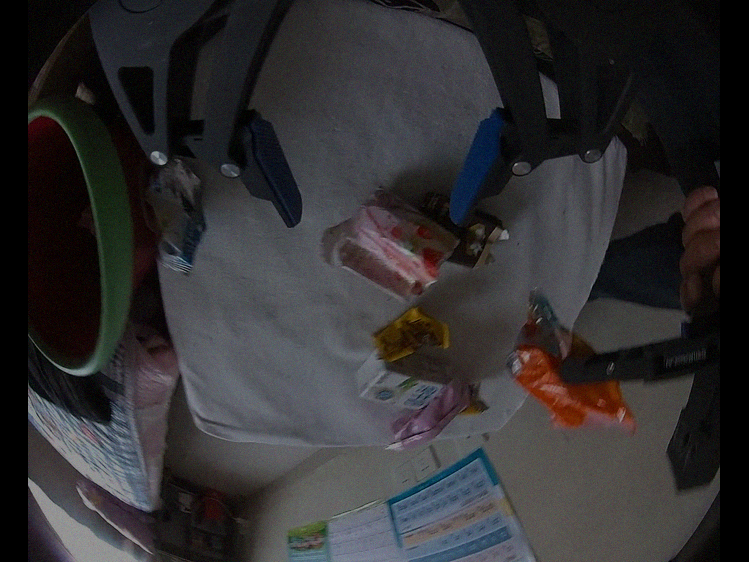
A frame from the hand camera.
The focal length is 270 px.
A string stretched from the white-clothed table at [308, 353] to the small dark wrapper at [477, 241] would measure 20.0 centimetres.
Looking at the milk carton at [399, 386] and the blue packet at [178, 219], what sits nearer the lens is the blue packet.
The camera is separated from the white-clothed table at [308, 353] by 27.0 centimetres.
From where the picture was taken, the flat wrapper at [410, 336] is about 24.6 centimetres away.
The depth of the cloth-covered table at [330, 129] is 17.6 centimetres.
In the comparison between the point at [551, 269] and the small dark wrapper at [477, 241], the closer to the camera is the small dark wrapper at [477, 241].
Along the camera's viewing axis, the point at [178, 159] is 15.6 centimetres out.
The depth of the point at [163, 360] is 24.1 centimetres.
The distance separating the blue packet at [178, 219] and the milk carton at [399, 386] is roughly 25.1 centimetres.
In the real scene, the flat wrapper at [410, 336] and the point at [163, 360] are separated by 29.4 centimetres, point to point.
